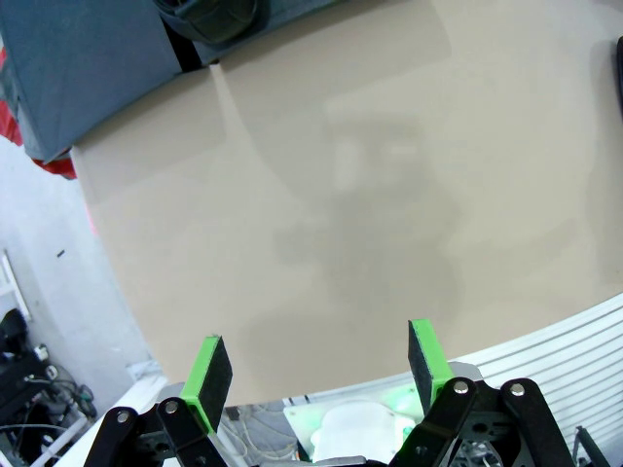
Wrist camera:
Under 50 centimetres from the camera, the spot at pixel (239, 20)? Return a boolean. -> True
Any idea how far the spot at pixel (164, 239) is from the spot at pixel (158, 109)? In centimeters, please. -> 15.0
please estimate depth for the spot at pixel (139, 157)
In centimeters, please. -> 36.7
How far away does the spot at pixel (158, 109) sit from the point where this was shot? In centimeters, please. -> 35.0
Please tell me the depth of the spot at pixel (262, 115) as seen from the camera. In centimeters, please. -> 33.4
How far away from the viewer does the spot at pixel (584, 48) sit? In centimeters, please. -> 25.2
